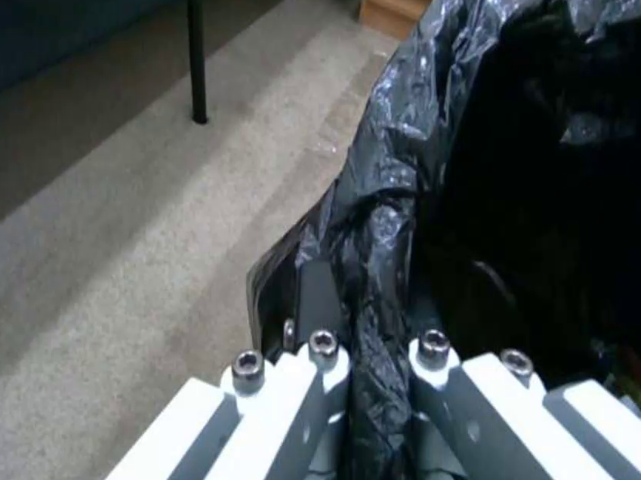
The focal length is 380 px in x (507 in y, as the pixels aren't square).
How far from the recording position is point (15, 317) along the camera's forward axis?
0.428 m

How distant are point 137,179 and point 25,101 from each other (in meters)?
0.254

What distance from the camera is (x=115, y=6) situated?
428 millimetres

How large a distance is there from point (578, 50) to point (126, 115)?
69.9 cm

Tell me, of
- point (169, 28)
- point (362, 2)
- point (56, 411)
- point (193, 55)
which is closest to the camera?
point (56, 411)

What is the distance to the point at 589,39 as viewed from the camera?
157 millimetres

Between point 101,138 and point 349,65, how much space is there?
57.1cm

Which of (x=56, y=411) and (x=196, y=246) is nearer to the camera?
(x=56, y=411)

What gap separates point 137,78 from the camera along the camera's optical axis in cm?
75.1

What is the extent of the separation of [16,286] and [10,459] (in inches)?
6.68

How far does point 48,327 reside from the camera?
428mm

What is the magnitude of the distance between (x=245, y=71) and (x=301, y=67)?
0.134 m

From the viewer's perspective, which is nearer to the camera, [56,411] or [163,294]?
[56,411]

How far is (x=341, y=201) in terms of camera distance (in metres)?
0.128

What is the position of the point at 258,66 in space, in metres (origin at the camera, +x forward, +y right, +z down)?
(0.860, -0.139, -0.294)

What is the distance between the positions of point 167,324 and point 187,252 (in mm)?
95

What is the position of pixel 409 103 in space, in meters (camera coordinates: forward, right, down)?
(0.134, 0.031, -0.036)

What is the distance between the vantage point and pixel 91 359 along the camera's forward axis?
1.367ft

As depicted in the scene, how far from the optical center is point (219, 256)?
532mm

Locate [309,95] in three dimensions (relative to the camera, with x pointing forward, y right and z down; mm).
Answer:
(827, -23, -236)

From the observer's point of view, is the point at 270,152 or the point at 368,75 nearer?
the point at 270,152

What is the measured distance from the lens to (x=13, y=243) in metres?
0.484

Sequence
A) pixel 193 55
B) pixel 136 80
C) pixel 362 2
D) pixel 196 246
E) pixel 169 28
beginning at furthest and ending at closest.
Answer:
pixel 362 2 > pixel 169 28 > pixel 136 80 > pixel 193 55 > pixel 196 246
